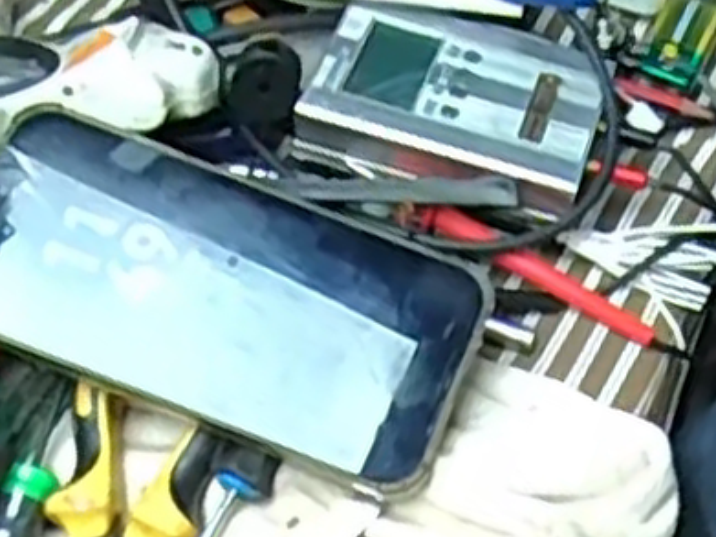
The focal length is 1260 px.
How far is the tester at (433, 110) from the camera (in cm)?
45.9
